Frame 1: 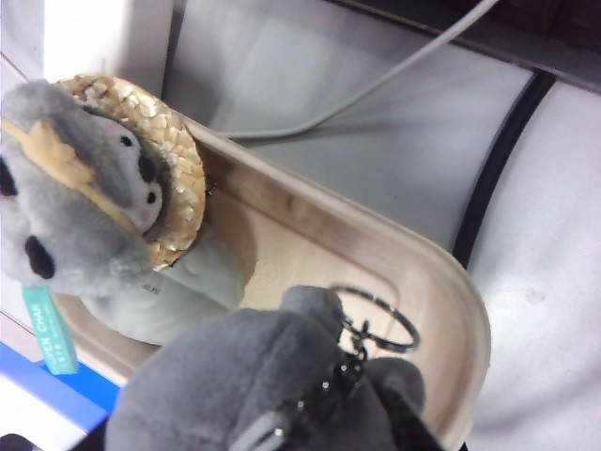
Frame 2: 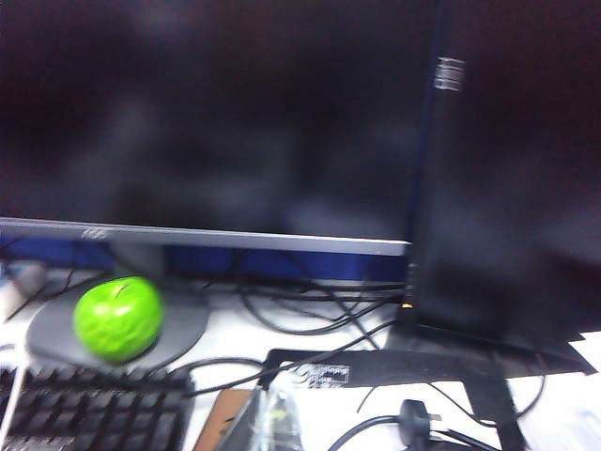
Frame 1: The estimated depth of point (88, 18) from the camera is 170 millimeters.
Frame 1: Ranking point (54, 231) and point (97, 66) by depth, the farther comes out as point (97, 66).
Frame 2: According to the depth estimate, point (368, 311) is 527 millimeters from the camera.
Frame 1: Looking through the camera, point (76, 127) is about 127 millimeters away.
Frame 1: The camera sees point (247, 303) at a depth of 212 millimeters.
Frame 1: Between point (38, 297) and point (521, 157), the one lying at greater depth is point (521, 157).
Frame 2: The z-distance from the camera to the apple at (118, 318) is 407 millimeters.
